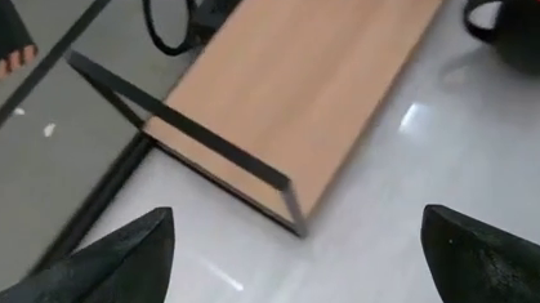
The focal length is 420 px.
Operator: Less than 7 inches from the camera: is that where point (442, 97) is? Yes or no?
Robot: no
Operator: Please tell me the depth of point (378, 143) as seen from the camera. Roughly is fine.
Robot: From where the picture was taken, point (378, 143) is about 18 inches away.
Operator: Work out which of point (47, 66) and point (361, 217) is closer to the camera.
Robot: Of point (47, 66) and point (361, 217), nearest the camera position is point (361, 217).
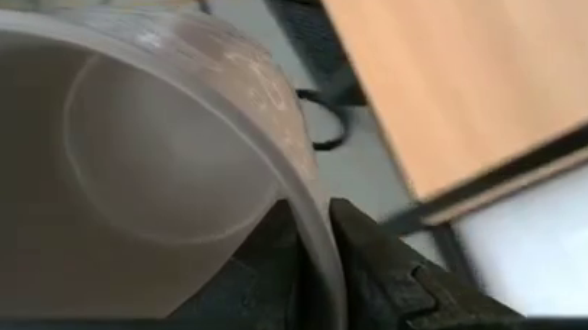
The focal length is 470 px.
Operator: Less than 2 inches from the camera: is that where point (393, 258) is? Yes or no?
Robot: no
Operator: Please tell me the depth of point (144, 177) as seen from the camera. Roughly is fine.
Robot: From where the picture was taken, point (144, 177) is about 6 inches away.
